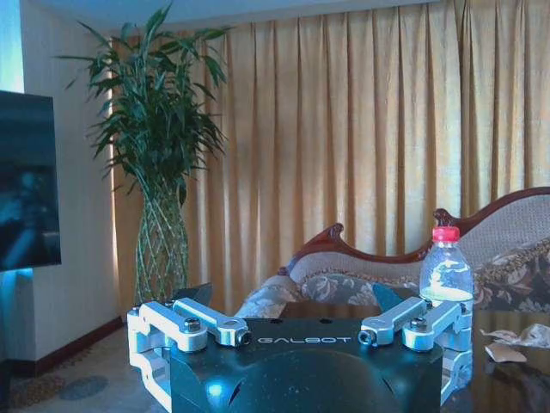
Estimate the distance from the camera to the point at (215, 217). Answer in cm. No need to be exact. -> 264
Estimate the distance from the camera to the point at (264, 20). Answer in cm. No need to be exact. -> 247
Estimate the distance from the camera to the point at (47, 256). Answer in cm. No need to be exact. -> 187
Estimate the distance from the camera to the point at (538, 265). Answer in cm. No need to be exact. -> 149
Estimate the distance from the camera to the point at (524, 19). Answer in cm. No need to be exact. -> 221
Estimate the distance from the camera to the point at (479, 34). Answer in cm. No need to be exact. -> 225
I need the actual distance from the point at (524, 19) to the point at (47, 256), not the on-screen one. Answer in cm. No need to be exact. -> 330
